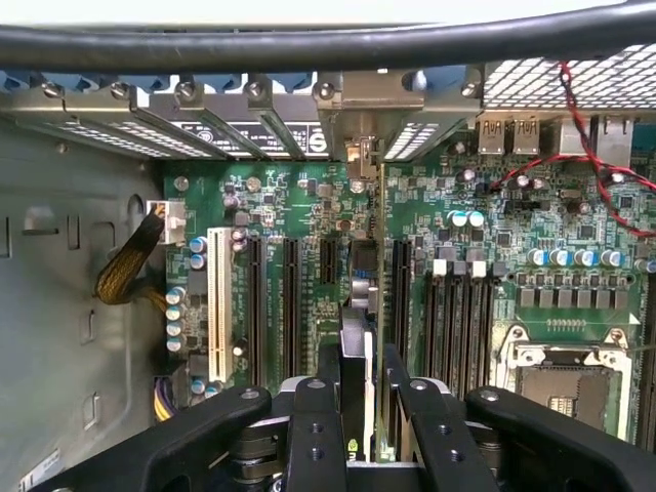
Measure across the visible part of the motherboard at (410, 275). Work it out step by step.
True size: about 27.3 cm
Endpoints: (167, 257), (647, 294)
Apparent size = sqrt((647 - 167)^2 + (294 - 257)^2) = 481 px
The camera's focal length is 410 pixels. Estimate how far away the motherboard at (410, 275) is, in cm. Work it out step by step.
Depth = focal length * true size / apparent size = 410 * 27.3 / 481 = 23.3 cm
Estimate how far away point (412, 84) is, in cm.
10.9
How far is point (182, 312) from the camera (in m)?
0.234
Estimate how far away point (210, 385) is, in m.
0.233
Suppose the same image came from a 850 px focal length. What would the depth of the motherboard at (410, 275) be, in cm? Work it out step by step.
Depth = focal length * true size / apparent size = 850 * 27.3 / 481 = 48.2 cm
